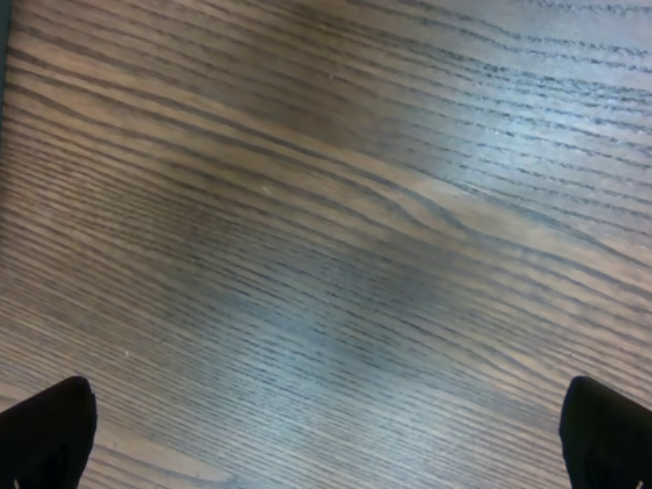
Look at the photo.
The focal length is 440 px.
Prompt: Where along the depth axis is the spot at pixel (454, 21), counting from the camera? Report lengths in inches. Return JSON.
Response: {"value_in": 6}

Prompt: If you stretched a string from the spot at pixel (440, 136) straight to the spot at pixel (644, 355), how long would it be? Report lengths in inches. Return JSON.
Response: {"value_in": 5}

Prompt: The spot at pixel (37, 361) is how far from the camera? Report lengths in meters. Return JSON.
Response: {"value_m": 0.21}

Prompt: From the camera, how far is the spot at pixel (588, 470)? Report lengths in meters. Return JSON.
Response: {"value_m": 0.08}

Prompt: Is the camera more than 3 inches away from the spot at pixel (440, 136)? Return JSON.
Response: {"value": true}

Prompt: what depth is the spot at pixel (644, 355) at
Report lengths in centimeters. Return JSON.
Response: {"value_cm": 17}

